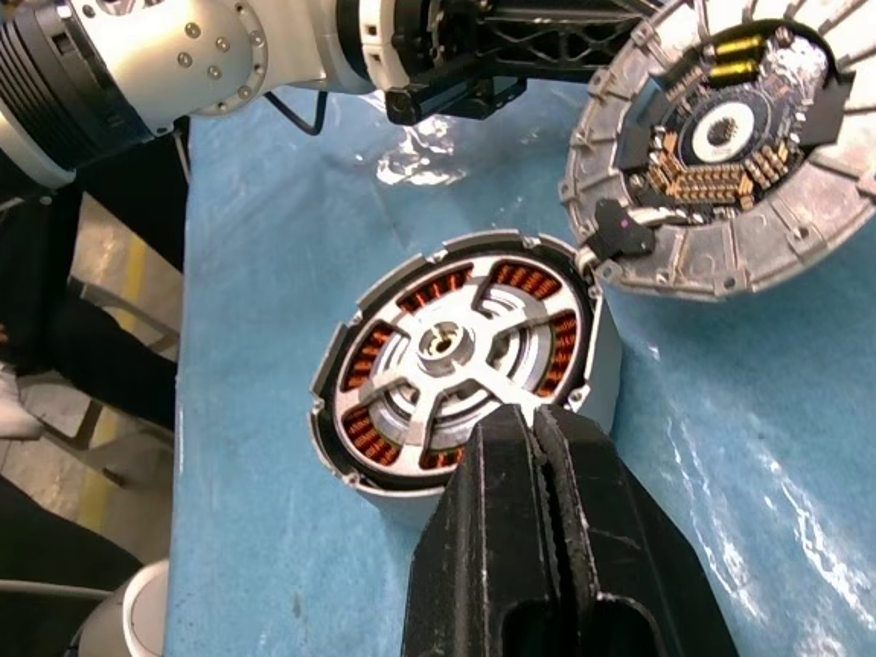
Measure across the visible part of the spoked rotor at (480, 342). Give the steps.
Actual span ≈ 8.9 cm
Edge pixels: (316, 440), (587, 279)
Apparent span = √((587 - 316)² + (440 - 279)²) = 315 px
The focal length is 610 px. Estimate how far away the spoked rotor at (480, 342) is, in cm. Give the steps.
Distance = focal length · actual span / apparent span = 610 · 8.9 / 315 = 17.2 cm
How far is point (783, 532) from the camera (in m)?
0.14
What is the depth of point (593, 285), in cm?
16.3
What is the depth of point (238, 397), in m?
0.27
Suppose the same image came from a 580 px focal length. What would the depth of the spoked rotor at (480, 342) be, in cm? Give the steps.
Distance = focal length · actual span / apparent span = 580 · 8.9 / 315 = 16.4 cm
